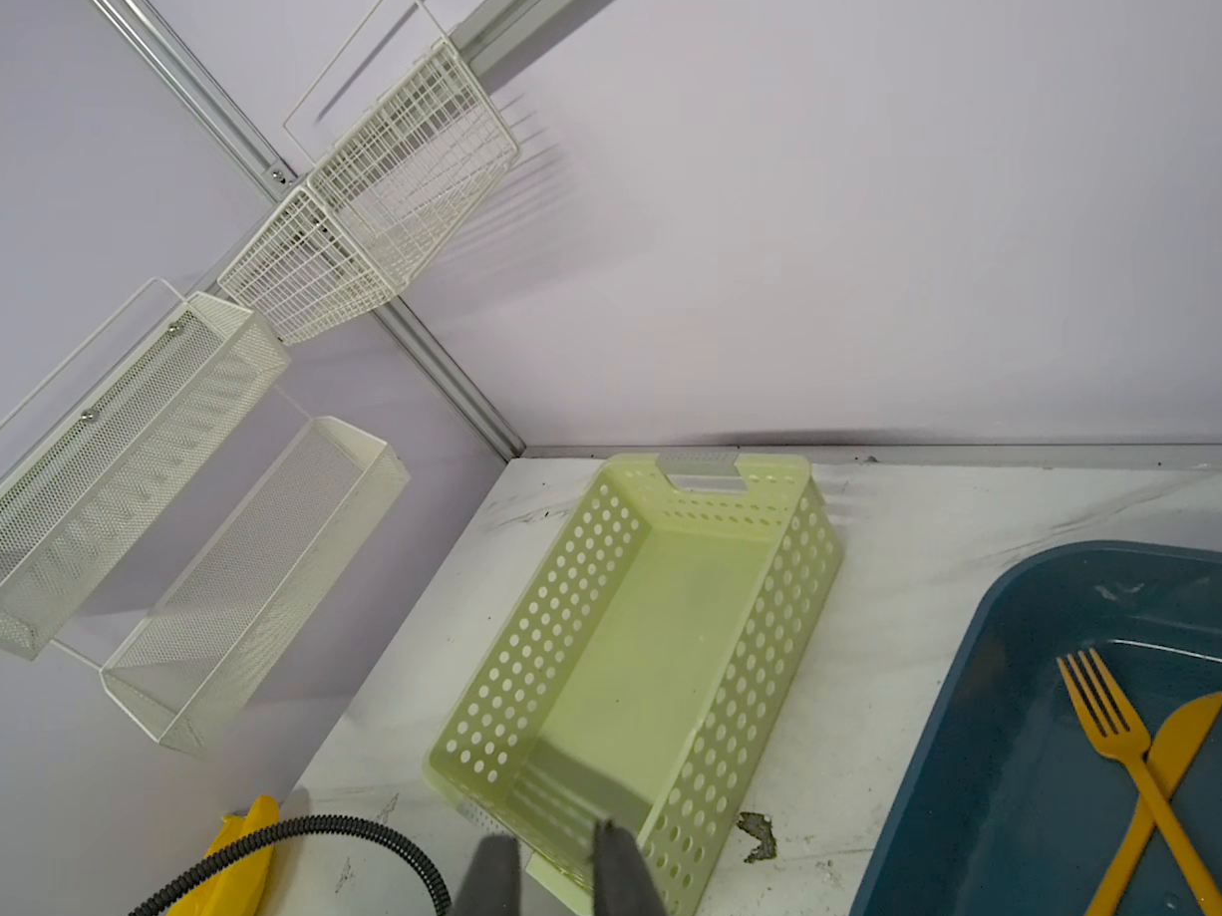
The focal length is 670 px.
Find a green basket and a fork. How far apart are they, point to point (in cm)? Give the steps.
Green basket: pixel (621, 705), depth ≈ 52.3 cm
Fork: pixel (1119, 738), depth ≈ 31.6 cm
Offset across the image ≈ 21.7 cm
Depth offset = 52.3 - 31.6 = 20.7 cm
Total distance = sqrt(offset across the image^2 + depth offset^2) = sqrt(21.7^2 + 20.7^2) = 30.0 cm
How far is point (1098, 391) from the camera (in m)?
0.414
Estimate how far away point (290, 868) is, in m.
0.661
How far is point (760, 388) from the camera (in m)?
0.588
